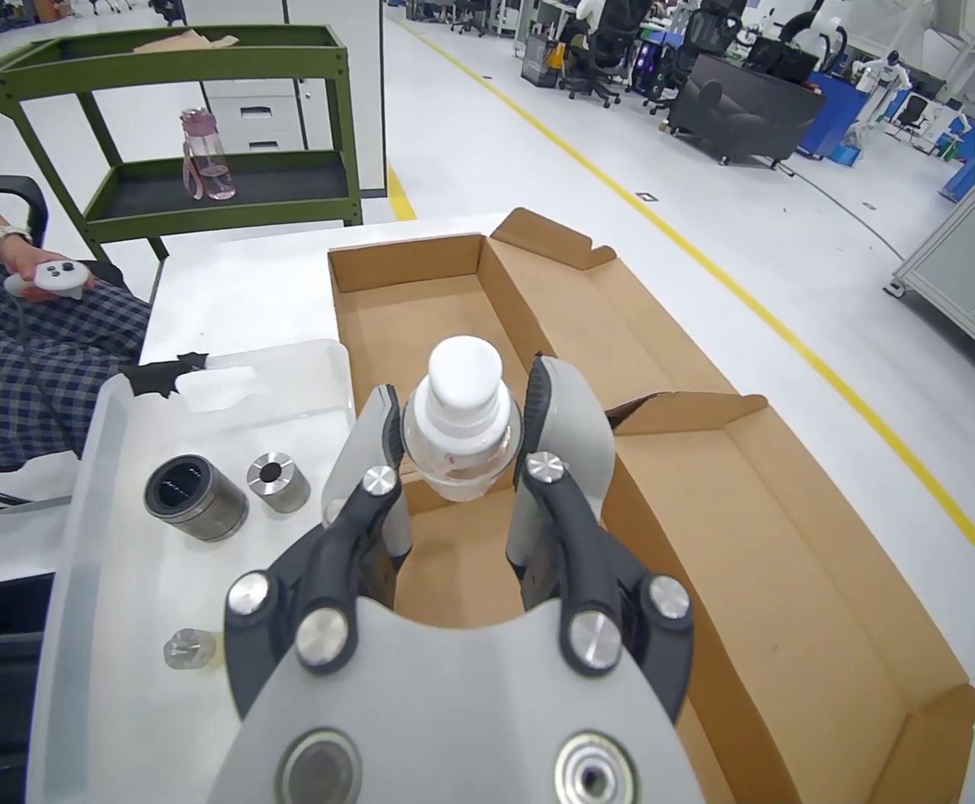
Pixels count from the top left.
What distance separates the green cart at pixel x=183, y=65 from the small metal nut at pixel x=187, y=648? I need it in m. 0.942 m
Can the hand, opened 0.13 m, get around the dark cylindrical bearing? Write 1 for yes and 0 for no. 1
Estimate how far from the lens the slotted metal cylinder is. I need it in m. 0.300 m
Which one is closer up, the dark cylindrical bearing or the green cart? the dark cylindrical bearing
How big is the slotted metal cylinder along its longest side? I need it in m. 0.059 m
